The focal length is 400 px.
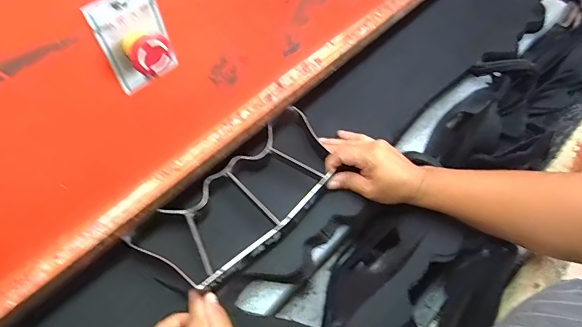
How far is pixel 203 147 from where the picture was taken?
49.9cm

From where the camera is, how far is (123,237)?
459 mm

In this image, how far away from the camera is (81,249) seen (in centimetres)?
42.4

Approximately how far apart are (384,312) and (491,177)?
7.79 inches

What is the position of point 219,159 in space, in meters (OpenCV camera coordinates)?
(-0.092, -0.005, 0.509)

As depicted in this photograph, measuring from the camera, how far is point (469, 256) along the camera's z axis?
1.651 ft

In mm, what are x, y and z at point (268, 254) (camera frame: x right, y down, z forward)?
(-28, 110, 477)

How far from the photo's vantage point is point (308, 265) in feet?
1.597

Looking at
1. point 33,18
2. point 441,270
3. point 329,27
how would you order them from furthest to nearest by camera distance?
point 329,27 → point 441,270 → point 33,18

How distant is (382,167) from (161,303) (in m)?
0.308

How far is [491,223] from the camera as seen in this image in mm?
454

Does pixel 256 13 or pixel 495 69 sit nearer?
pixel 256 13

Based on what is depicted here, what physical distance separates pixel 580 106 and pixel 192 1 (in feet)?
2.109

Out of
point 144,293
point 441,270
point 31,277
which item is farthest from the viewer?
point 441,270

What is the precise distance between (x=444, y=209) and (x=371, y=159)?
0.106m

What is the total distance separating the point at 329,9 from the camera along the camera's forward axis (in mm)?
572

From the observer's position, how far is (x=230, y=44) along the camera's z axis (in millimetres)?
446

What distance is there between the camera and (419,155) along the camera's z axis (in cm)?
54.5

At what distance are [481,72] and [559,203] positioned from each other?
1.099 feet

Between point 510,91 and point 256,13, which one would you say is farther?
point 510,91

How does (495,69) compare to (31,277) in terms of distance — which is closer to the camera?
(31,277)

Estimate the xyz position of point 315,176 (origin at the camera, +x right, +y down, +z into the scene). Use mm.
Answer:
(32, 17, 512)

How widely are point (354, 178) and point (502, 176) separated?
16.9 cm
